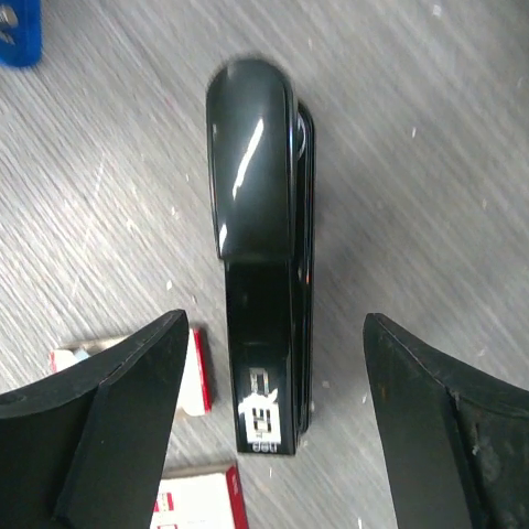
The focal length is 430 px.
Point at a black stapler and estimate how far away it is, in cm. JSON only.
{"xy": [260, 129], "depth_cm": 12.8}
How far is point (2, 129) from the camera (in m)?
0.21
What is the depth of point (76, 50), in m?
0.20
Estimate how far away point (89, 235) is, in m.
0.21
